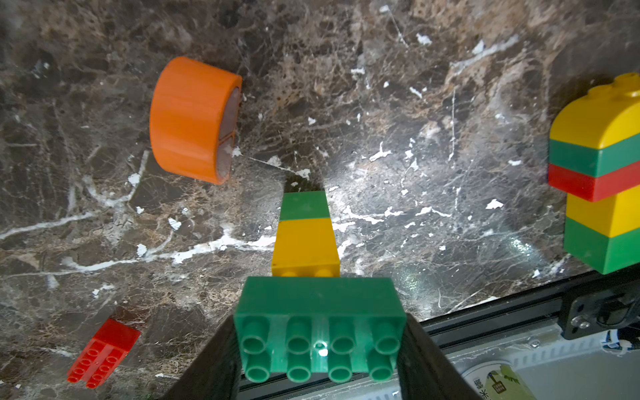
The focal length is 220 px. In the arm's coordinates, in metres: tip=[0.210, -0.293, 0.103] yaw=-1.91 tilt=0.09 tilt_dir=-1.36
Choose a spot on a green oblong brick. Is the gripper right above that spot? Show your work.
Green oblong brick: at (318, 332)
Where the gripper would land: (317, 327)
Gap right in the image: about -0.001 m
Gap up in the image: about 0.011 m (measured in the arm's xy plane; from this camera angle, the point appears below the landing spot)
Image right, in the arm's axes = (cos(yaw), sin(yaw)) = (cos(-1.91), sin(-1.91)) = (-0.333, -0.943)
Image up, in the arm's axes = (-sin(yaw), cos(yaw)) = (0.943, -0.333)
Move = gap right * image right + gap up * image up = -0.001 * (-0.333, -0.943) + 0.011 * (0.943, -0.333) = (0.011, -0.003) m
Target = tip + move = (0.210, -0.293) + (0.011, -0.003) = (0.221, -0.296) m
Distance to move = sqrt(0.011^2 + (-0.003)^2) = 0.011 m
Lined up (within 0.02 m)? 0.011 < 0.02, so yes
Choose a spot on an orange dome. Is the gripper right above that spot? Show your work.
Orange dome: at (190, 121)
Where the gripper would land: (317, 327)
Gap right in the image: about -0.059 m
Gap up in the image: about 0.074 m
Image right, in the arm's axes = (cos(yaw), sin(yaw)) = (cos(-1.91), sin(-1.91)) = (-0.333, -0.943)
Image up, in the arm's axes = (-sin(yaw), cos(yaw)) = (0.943, -0.333)
Move = gap right * image right + gap up * image up = -0.059 * (-0.333, -0.943) + 0.074 * (0.943, -0.333) = (0.089, 0.031) m
Target = tip + move = (0.210, -0.293) + (0.089, 0.031) = (0.299, -0.262) m
Distance to move = sqrt(0.089^2 + 0.031^2) = 0.094 m
Lined up (within 0.02 m)? 0.094 >= 0.02, so no
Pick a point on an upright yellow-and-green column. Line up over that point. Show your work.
Upright yellow-and-green column: at (304, 238)
Where the gripper would land: (317, 327)
Gap right in the image: about -0.004 m
Gap up in the image: about 0.019 m
Image right, in the arm's axes = (cos(yaw), sin(yaw)) = (cos(-1.91), sin(-1.91)) = (-0.333, -0.943)
Image up, in the arm's axes = (-sin(yaw), cos(yaw)) = (0.943, -0.333)
Move = gap right * image right + gap up * image up = -0.004 * (-0.333, -0.943) + 0.019 * (0.943, -0.333) = (0.019, -0.003) m
Target = tip + move = (0.210, -0.293) + (0.019, -0.003) = (0.229, -0.296) m
Distance to move = sqrt(0.019^2 + (-0.003)^2) = 0.019 m
Lined up already (within 0.02 m)? 0.019 < 0.02, so yes
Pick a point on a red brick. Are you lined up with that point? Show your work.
Red brick: at (103, 353)
Where the gripper would land: (317, 327)
Gap right in the image: about -0.188 m
Gap up in the image: about -0.115 m
Image right, in the arm's axes = (cos(yaw), sin(yaw)) = (cos(-1.91), sin(-1.91)) = (-0.333, -0.943)
Image up, in the arm's axes = (-sin(yaw), cos(yaw)) = (0.943, -0.333)
Move = gap right * image right + gap up * image up = -0.188 * (-0.333, -0.943) + (-0.115) * (0.943, -0.333) = (-0.046, 0.216) m
Target = tip + move = (0.210, -0.293) + (-0.046, 0.216) = (0.164, -0.077) m
Distance to move = sqrt((-0.046)^2 + 0.216^2) = 0.221 m
Lined up (within 0.02 m)? 0.221 >= 0.02, so no
